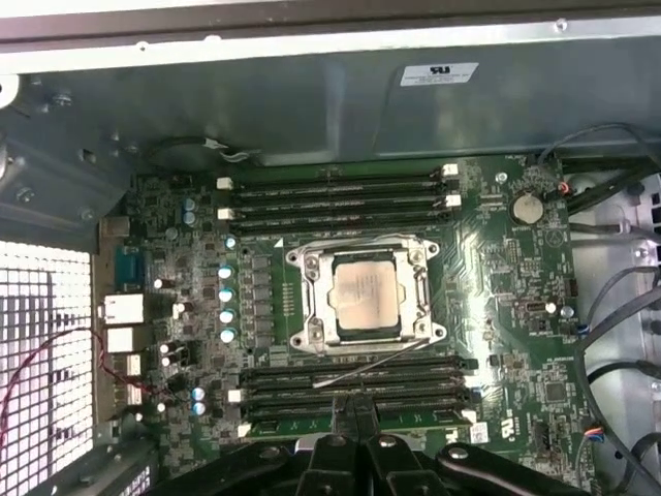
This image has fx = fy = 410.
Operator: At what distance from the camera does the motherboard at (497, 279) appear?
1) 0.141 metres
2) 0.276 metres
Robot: 2
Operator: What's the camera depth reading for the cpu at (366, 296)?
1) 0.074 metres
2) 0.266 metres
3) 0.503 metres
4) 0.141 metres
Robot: 2
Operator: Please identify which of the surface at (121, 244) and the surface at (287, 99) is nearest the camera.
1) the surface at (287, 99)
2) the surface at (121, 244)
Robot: 1
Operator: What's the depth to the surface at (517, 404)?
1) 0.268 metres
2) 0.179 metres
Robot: 1
